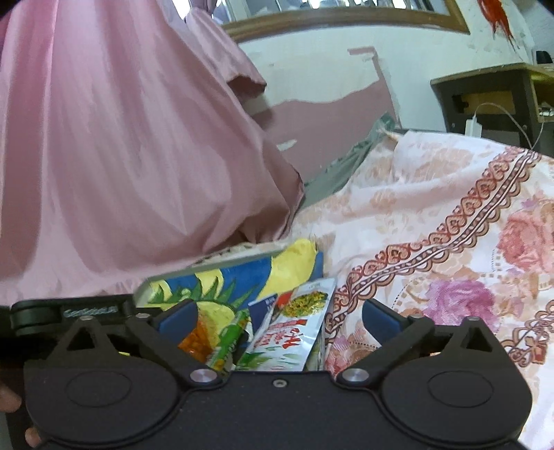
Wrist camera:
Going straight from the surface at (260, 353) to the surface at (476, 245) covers 27.4 centimeters.
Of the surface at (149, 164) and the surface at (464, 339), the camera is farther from the surface at (149, 164).
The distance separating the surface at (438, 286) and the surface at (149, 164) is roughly 58.9 centimeters.
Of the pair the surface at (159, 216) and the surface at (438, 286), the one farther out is the surface at (159, 216).
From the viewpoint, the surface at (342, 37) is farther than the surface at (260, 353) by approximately 33.4 centimeters.
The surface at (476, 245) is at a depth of 24.2 centimeters.
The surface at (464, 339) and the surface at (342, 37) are 82.4 centimeters apart.
